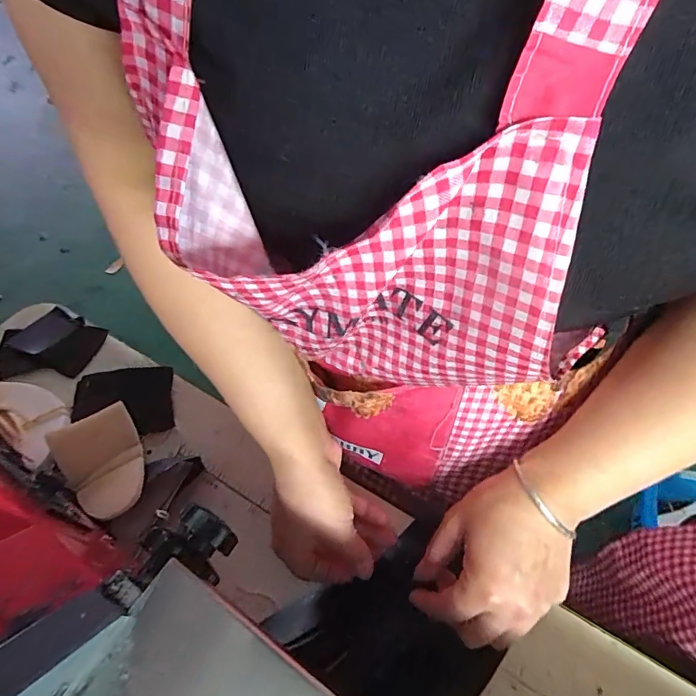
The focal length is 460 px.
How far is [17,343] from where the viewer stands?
0.529m

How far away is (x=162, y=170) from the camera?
0.538 feet

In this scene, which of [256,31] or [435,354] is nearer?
[256,31]

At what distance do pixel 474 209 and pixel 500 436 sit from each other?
0.218 m

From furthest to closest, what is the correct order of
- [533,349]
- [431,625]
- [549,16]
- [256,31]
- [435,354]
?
[431,625], [435,354], [533,349], [256,31], [549,16]

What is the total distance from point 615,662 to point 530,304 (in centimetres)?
35.8

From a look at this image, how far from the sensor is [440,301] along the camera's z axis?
0.660 ft

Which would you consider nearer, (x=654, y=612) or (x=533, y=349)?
(x=533, y=349)

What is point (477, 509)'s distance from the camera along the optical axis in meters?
0.320

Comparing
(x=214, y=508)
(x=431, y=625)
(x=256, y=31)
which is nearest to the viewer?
(x=256, y=31)

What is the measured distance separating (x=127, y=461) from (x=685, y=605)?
1.714 feet

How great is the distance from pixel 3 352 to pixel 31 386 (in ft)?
0.287

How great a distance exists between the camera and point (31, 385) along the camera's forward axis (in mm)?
472

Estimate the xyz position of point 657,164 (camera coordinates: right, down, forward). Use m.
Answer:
(0.102, -0.060, 0.150)

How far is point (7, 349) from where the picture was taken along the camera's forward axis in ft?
1.707

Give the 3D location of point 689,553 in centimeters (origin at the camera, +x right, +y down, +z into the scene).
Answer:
(31.0, 18.6, 41.5)

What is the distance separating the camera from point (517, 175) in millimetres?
148

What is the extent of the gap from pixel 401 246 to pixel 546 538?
0.764 ft

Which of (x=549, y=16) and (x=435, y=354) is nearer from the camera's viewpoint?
(x=549, y=16)

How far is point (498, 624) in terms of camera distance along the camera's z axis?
0.298 metres

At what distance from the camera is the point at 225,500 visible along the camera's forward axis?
440 mm

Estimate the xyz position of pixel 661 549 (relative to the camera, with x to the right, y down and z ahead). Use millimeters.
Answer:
(302, 195, 441)

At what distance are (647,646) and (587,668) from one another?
126 millimetres
